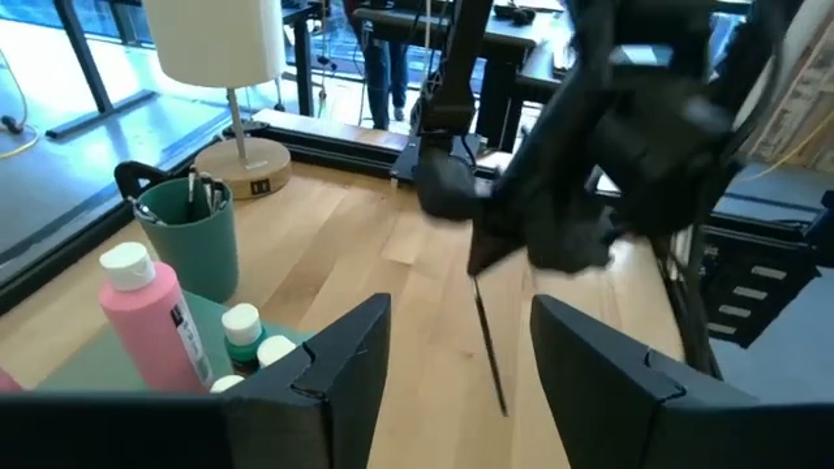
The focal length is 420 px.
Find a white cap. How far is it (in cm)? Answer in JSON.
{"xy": [125, 261], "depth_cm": 27.9}
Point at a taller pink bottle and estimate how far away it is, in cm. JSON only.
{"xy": [140, 295], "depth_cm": 28.9}
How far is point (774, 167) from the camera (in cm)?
294.4
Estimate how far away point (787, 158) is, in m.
2.978
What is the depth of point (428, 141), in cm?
65.9
